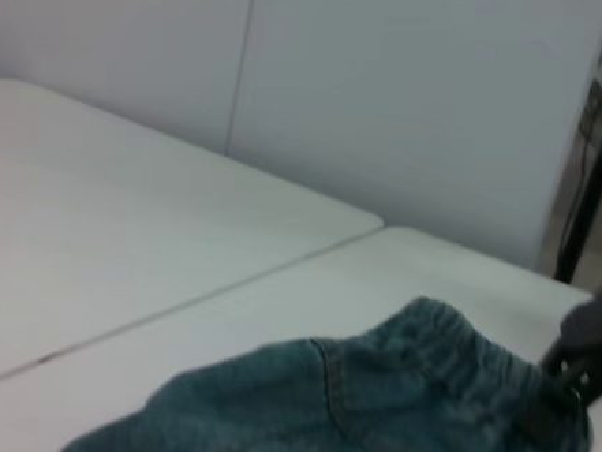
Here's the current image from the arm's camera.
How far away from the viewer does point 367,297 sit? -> 66.5 cm
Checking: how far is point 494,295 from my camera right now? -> 72.7 cm
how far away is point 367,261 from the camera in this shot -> 74.1 cm
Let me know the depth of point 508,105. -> 83.7 cm
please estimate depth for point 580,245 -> 167.1 cm
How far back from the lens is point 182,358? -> 51.1 cm
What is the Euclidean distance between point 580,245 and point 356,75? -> 93.8 cm
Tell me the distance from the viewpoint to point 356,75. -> 90.1 cm
